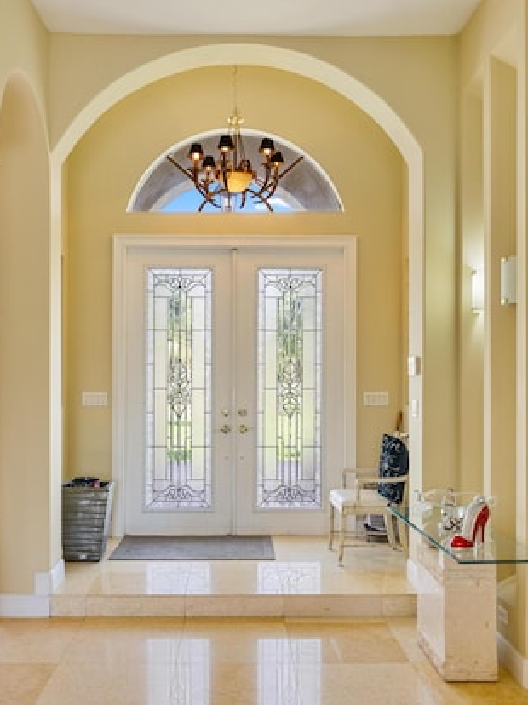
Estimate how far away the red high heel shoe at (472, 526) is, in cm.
342.0
